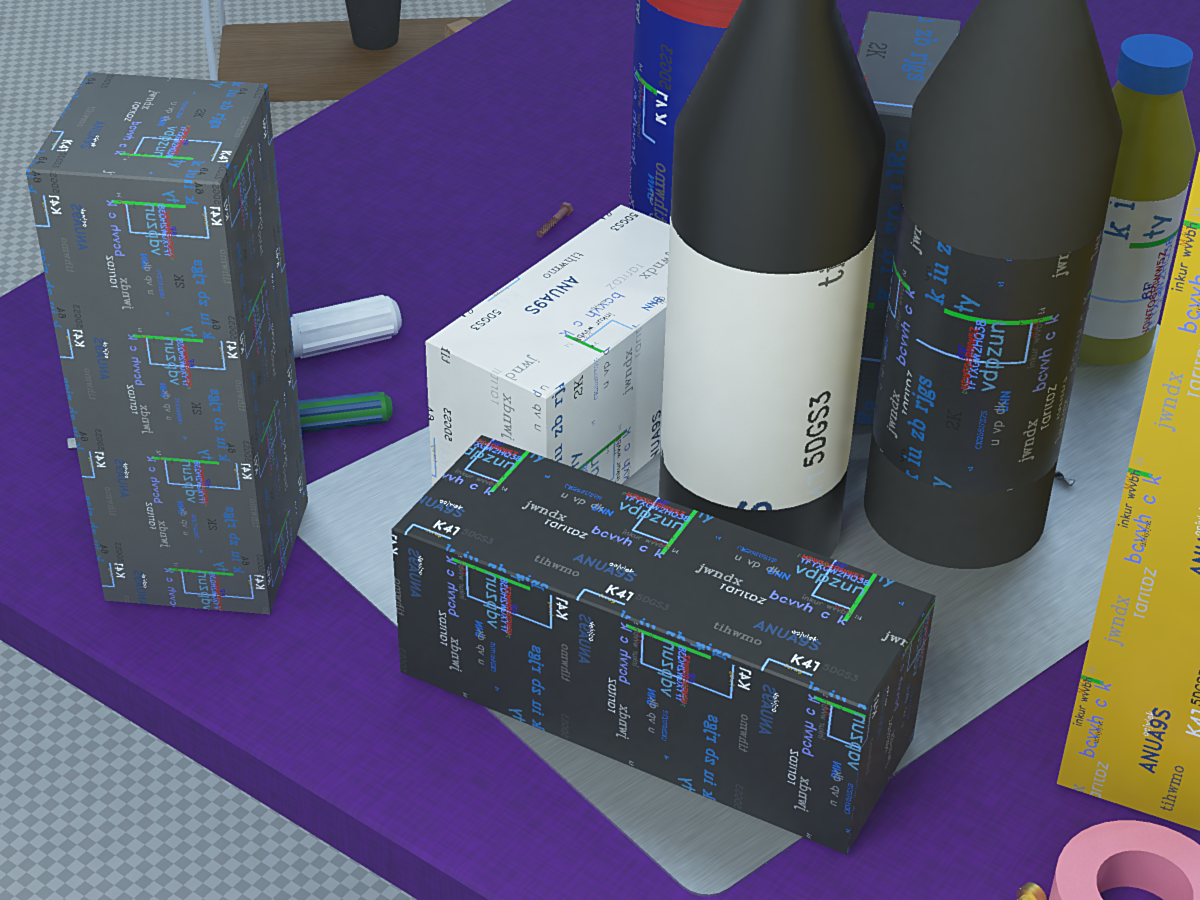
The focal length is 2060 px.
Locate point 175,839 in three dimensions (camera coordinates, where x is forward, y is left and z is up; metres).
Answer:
(1.613, 0.333, -0.306)

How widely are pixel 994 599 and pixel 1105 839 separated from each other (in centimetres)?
14.1

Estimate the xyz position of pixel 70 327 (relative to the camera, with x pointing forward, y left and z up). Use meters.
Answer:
(0.729, 0.188, 0.043)

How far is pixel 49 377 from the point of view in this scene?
0.930 metres

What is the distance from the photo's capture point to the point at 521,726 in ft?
2.505

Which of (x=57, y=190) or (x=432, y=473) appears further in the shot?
(x=432, y=473)

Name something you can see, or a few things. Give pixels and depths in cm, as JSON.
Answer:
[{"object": "bottle", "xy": [1141, 200], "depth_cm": 89.1}]

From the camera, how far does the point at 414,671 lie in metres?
0.779

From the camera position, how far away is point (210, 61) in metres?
2.480

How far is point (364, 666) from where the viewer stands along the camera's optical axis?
2.588 ft

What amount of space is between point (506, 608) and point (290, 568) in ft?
0.446

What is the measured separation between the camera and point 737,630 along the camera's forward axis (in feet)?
2.294

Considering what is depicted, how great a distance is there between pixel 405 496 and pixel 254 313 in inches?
5.74

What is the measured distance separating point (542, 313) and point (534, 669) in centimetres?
16.4

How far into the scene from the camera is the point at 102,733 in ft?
5.577

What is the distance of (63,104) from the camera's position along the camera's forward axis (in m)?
2.515

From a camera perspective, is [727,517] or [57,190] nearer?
[57,190]

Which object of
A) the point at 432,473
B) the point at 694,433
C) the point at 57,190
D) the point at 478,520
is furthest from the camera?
the point at 432,473
